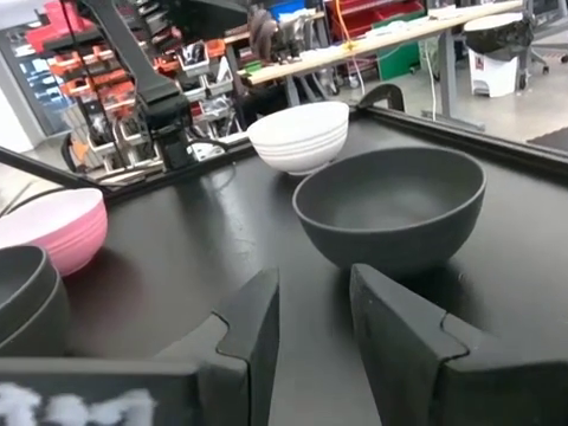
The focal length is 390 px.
| the dark bowl located at 387,207 fingertip range | 0.277 m |
